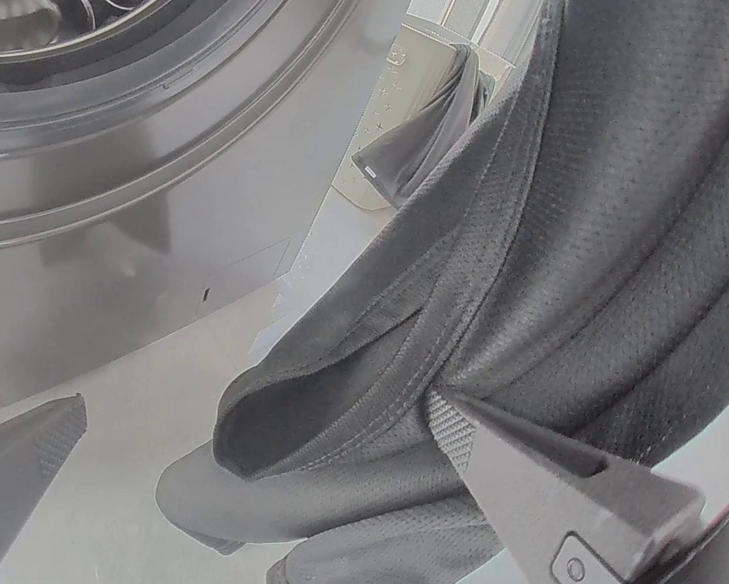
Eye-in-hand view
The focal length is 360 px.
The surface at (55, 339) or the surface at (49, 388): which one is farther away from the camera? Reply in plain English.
That would be the surface at (49, 388).
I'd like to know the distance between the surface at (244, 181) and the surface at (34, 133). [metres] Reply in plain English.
The distance is about 0.175 meters.
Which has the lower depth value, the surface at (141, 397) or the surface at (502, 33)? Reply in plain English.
The surface at (141, 397) is in front.
